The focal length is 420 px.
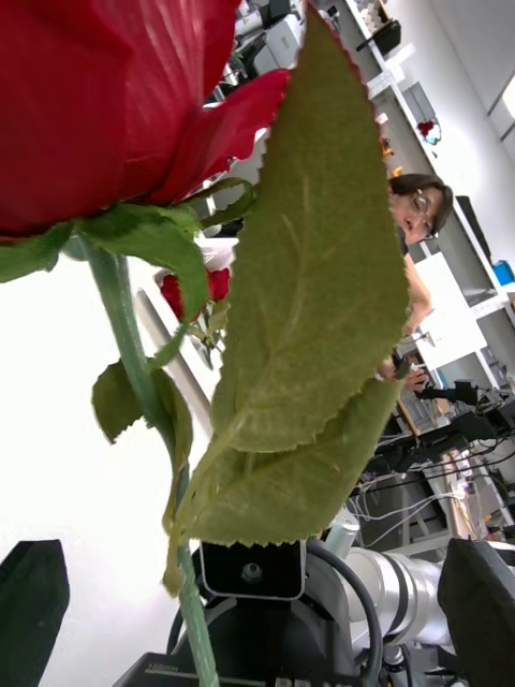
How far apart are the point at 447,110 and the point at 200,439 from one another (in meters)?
4.484

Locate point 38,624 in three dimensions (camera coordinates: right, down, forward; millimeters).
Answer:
(-46, 60, 88)

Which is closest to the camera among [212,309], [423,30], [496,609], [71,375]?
[496,609]

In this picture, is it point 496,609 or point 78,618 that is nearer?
point 496,609

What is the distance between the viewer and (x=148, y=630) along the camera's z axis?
440 mm

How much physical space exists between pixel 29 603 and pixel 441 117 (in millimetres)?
4834

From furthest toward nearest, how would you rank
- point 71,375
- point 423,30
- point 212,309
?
point 423,30, point 212,309, point 71,375

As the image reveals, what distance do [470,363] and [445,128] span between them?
7.525 feet

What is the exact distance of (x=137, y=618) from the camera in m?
0.435

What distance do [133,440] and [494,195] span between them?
449.2 cm

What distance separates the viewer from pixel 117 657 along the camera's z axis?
15.69 inches

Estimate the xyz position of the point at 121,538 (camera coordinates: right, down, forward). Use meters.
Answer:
(-0.147, 0.215, 0.462)

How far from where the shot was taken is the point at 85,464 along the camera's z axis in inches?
18.35

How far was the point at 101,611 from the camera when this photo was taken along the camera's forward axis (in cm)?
40.5

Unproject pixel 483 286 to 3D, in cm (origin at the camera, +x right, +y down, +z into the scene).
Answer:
(214.6, -54.4, 393.3)

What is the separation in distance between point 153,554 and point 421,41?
190.98 inches

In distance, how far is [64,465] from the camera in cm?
44.3

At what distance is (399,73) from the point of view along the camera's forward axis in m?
3.955

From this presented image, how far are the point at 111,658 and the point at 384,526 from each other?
3268 mm

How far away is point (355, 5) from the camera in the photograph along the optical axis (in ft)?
11.928

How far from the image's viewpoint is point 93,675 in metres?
0.374

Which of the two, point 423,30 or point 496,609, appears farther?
point 423,30

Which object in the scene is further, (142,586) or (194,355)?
(194,355)
